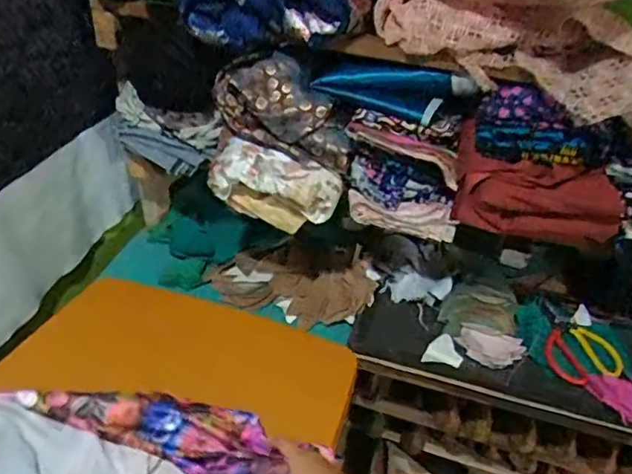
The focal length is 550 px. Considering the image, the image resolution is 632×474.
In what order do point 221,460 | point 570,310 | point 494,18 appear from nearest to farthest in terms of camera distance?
point 221,460 < point 494,18 < point 570,310

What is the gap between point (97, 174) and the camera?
44.54 inches

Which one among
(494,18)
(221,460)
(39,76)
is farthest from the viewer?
(39,76)

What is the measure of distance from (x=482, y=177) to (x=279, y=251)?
1.612 feet

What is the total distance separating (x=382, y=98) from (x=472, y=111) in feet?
0.428

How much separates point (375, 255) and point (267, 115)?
1.379 feet

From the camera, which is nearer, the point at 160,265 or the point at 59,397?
the point at 59,397

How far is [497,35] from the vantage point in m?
0.738

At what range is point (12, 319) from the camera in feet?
3.174

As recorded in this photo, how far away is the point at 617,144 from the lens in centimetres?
73.3

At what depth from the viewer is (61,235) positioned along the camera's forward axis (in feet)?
3.297

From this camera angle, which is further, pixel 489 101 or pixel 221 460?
pixel 489 101

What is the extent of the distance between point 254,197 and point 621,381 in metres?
0.679

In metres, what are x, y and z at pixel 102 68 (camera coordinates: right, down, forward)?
(-0.390, -0.308, 1.006)

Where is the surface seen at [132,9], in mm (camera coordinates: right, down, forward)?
(-283, -351, 849)

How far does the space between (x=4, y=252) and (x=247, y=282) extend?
0.422 m

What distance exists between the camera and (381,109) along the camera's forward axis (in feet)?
2.700

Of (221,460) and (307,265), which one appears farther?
(307,265)

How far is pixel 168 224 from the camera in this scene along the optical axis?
1.208 m

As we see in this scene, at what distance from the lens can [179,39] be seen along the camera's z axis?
33.18 inches

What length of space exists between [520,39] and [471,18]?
70 millimetres

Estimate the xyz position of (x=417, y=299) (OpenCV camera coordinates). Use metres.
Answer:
(0.194, 0.119, 1.052)

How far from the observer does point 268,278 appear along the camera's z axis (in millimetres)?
1091
